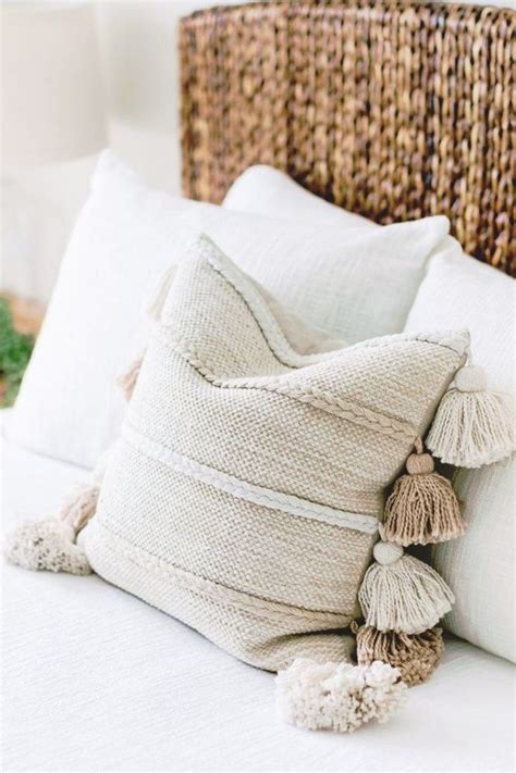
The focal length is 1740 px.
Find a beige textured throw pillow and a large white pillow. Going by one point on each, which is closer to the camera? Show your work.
Beige textured throw pillow: at (259, 466), depth ≈ 207.5 cm
Large white pillow: at (136, 263), depth ≈ 261.8 cm
Depths: 207.5 < 261.8
Answer: beige textured throw pillow
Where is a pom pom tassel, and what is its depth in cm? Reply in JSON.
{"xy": [338, 695], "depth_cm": 198.5}
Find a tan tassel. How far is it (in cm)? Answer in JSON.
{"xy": [421, 506], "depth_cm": 206.7}
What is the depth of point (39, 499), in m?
2.560
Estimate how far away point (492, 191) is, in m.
2.521
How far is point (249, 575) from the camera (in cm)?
208.7
